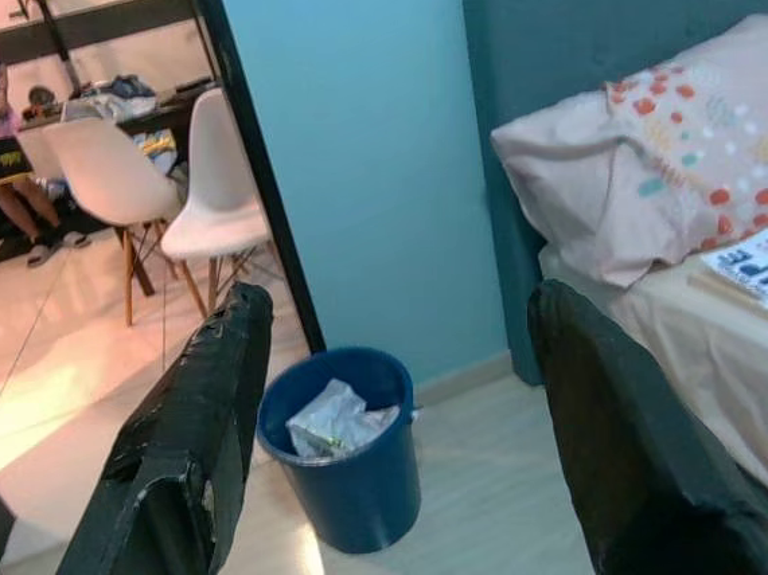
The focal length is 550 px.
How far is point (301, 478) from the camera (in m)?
0.906
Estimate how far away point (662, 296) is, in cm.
79.3
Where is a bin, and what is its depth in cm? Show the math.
Position in the image: (359, 497)
Edge pixels: (274, 456), (413, 446)
Apparent size = sqrt((413 - 274)^2 + (456 - 446)^2) = 139 px
Physical size: about 24.4 cm
Distance from the camera = focal length * physical size / apparent size = 550 * 24.4 / 139 = 96.5 cm
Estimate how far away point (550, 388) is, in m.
0.099
